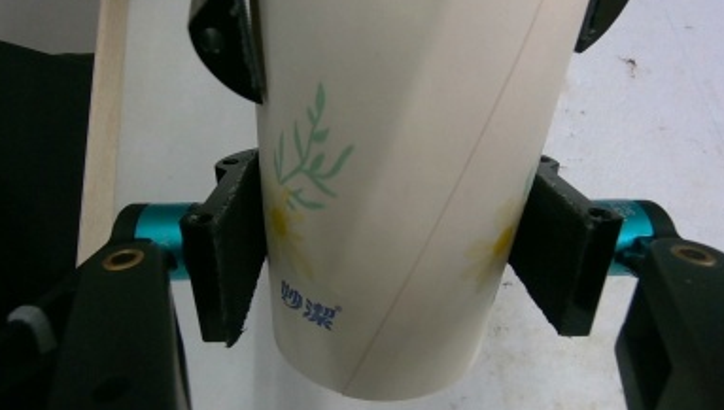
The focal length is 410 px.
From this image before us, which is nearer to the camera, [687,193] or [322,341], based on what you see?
[322,341]

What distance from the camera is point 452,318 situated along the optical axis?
0.075 metres

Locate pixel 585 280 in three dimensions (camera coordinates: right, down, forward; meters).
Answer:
(0.038, 0.013, 0.072)

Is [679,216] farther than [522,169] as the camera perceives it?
Yes

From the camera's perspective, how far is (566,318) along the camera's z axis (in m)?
0.076

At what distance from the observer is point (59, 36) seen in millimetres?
806

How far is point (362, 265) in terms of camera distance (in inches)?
2.62

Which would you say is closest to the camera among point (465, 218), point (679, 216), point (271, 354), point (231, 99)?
point (465, 218)

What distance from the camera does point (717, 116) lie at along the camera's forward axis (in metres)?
0.230

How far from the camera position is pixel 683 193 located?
0.682 ft

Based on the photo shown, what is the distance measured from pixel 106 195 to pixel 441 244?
0.141 m

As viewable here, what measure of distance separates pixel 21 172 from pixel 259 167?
0.245m

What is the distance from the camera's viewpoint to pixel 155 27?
17.9cm

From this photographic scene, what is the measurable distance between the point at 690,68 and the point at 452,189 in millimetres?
260

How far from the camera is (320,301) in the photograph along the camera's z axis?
72mm

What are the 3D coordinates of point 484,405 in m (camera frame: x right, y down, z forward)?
(0.046, 0.075, 0.156)

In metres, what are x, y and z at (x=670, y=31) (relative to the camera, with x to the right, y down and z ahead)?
(0.182, -0.103, 0.246)

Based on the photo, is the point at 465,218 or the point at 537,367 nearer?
the point at 465,218

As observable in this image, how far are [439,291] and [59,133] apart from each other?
27.7 centimetres

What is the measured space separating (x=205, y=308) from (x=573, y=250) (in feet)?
0.208

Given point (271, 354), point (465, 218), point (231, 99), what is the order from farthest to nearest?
point (231, 99) > point (271, 354) > point (465, 218)

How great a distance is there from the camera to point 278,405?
0.142 m
